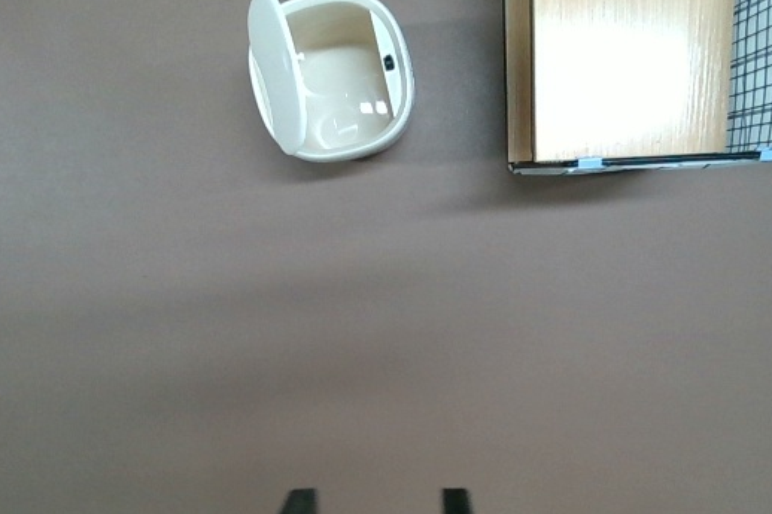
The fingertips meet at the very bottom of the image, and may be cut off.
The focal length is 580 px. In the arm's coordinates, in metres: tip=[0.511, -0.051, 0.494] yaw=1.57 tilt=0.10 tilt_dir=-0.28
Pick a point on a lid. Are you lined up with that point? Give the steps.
Lid: pixel (269, 30)
Spot straight below the gripper: (424, 254)
Error right in the picture ≈ -0.109 m
Error up in the picture ≈ 0.195 m
Picture right, in the arm's axes = (cos(yaw), sin(yaw)) = (cos(1.57), sin(1.57)) = (0.001, 1.000)
Picture up, in the arm's axes = (-sin(yaw), cos(yaw)) = (-1.000, 0.001)
Move = error right × picture right + error up × picture up = -0.109 × (0.001, 1.000) + 0.195 × (-1.000, 0.001) = (-0.195, -0.109) m
New position = tip + move = (0.511, -0.051) + (-0.195, -0.109) = (0.316, -0.160) m
Length of the move = √((-0.195)² + (-0.109)²) = 0.223 m
Lined up (within 0.02 m)? 0.223 ≥ 0.02, so no
